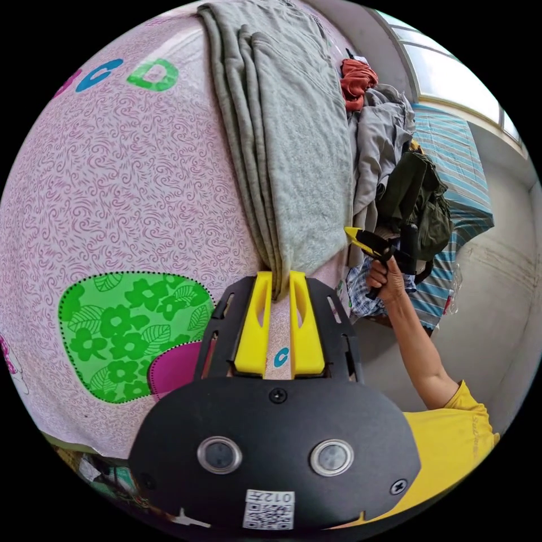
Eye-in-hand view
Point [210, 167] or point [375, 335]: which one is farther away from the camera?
Point [375, 335].
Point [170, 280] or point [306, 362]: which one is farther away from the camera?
Point [170, 280].
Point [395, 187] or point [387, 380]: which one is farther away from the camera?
Point [387, 380].
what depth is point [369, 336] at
178.0 centimetres.
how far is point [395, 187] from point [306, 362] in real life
62.1 centimetres.
